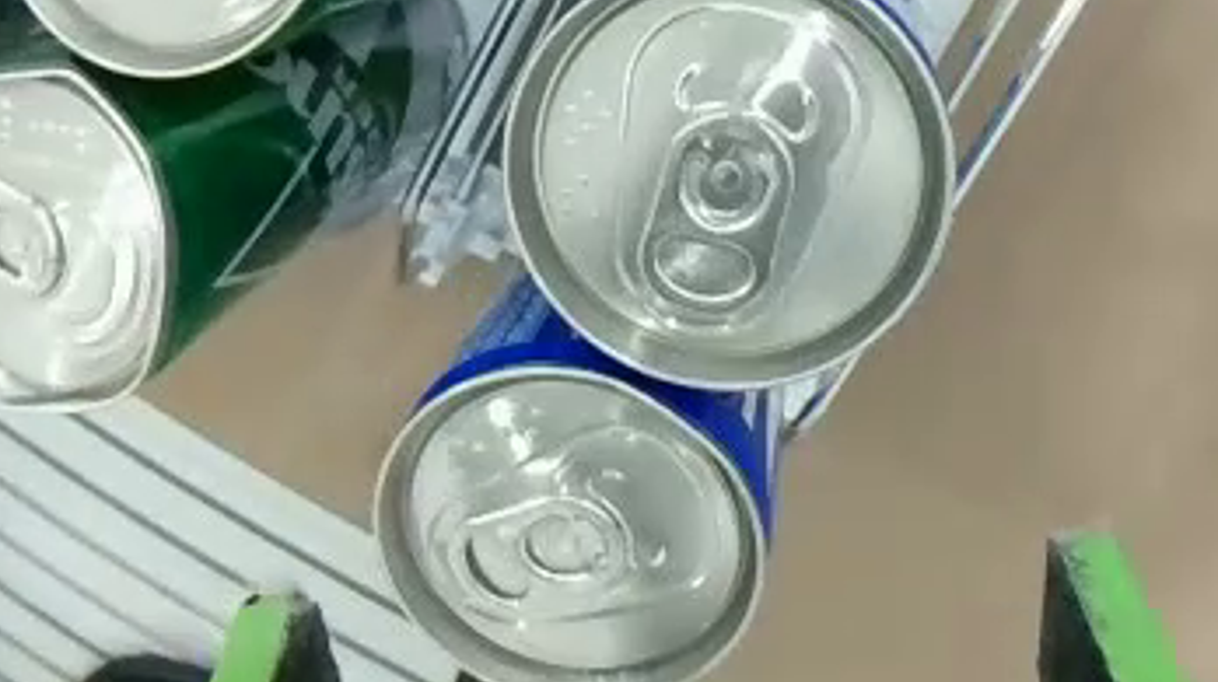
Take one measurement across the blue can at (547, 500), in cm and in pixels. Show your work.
Actual size ≈ 5.0 cm
Endpoints: (403, 430), (756, 601)
Apparent size = √((756 − 403)² + (601 − 430)²) = 392 px
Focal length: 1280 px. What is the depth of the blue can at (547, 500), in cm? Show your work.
Depth = focal length × actual size ÷ apparent size = 1280 × 5.0 ÷ 392 = 16.3 cm
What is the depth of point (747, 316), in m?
0.145
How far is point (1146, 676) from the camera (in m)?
0.112
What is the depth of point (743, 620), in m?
0.159
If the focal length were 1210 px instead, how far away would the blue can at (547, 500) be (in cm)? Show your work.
Depth = focal length × actual size ÷ apparent size = 1210 × 5.0 ÷ 392 = 15.4 cm
